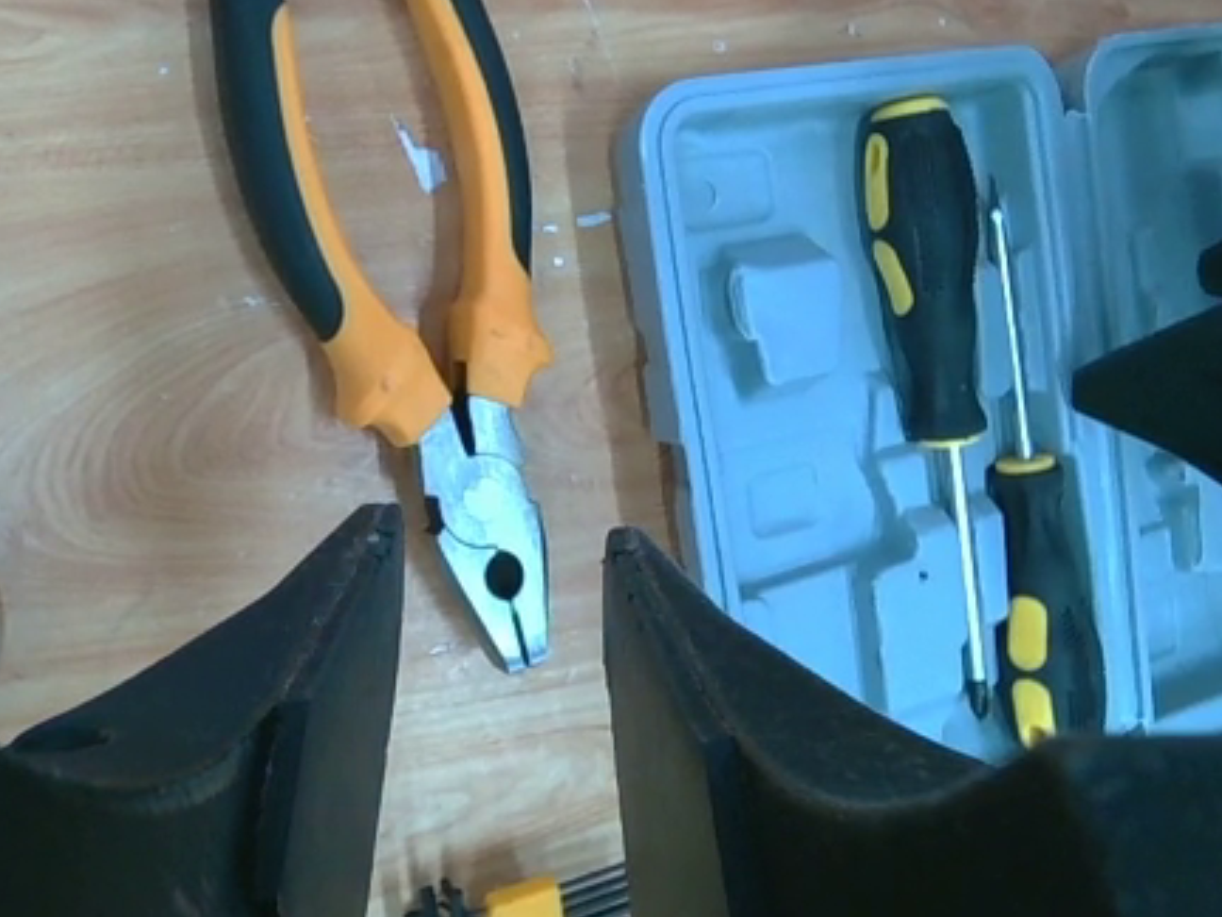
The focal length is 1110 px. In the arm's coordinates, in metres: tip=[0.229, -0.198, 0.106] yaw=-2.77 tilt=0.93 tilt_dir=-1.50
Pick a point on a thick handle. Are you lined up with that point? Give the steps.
Thick handle: at (388, 383)
Going straight down, the gripper lands at: (342, 490)
Gap right in the picture ≈ 0.003 m
Gap up in the picture ≈ 0.022 m
Picture right, in the arm's axes = (cos(yaw), sin(yaw)) = (cos(-2.77), sin(-2.77)) = (-0.932, -0.363)
Picture up, in the arm's axes = (-sin(yaw), cos(yaw)) = (0.363, -0.932)
Move = gap right · picture right + gap up · picture up = 0.003 · (-0.932, -0.363) + 0.022 · (0.363, -0.932) = (0.005, -0.022) m
Goal = tip + move = (0.229, -0.198) + (0.005, -0.022) = (0.234, -0.220) m
Distance to move = √(0.005² + (-0.022)²) = 0.023 m
Lined up (within 0.02 m)? 0.023 ≥ 0.02, so no
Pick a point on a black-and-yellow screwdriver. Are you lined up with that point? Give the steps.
Black-and-yellow screwdriver: at (917, 162)
Going straight down, the gripper lands at: (342, 490)
Gap right in the picture ≈ 0.128 m
Gap up in the picture ≈ 0.077 m
Picture right, in the arm's axes = (cos(yaw), sin(yaw)) = (cos(-2.77), sin(-2.77)) = (-0.932, -0.363)
Picture up, in the arm's axes = (-sin(yaw), cos(yaw)) = (0.363, -0.932)
Move = gap right · picture right + gap up · picture up = 0.128 · (-0.932, -0.363) + 0.077 · (0.363, -0.932) = (-0.091, -0.118) m
Goal = tip + move = (0.229, -0.198) + (-0.091, -0.118) = (0.138, -0.316) m
Distance to move = √((-0.091)² + (-0.118)²) = 0.149 m
Lined up (within 0.02 m)? 0.149 ≥ 0.02, so no
